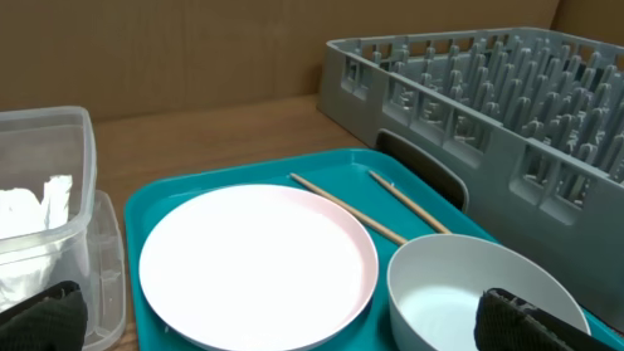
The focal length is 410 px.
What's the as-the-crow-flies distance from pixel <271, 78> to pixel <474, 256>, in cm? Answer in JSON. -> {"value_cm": 43.9}
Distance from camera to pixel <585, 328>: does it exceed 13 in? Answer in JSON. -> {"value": false}
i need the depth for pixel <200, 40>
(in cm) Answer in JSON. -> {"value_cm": 56.9}
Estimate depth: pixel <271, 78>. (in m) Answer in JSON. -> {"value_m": 0.653}
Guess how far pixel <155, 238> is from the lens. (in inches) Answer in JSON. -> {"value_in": 13.0}
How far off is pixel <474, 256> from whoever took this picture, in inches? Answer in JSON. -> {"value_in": 12.7}
